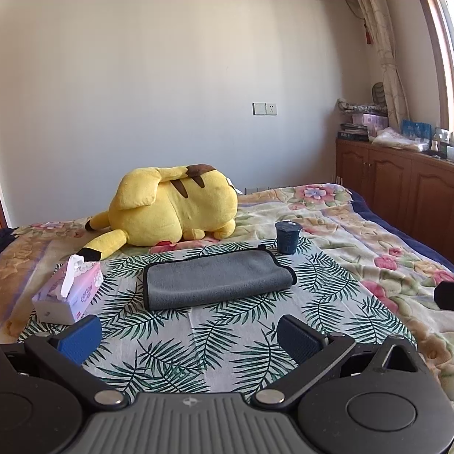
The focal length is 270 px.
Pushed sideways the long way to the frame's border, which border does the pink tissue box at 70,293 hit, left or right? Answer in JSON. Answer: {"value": "right"}
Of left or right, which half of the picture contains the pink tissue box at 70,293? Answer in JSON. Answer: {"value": "left"}
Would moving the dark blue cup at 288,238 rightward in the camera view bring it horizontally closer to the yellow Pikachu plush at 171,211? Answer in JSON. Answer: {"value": "no"}
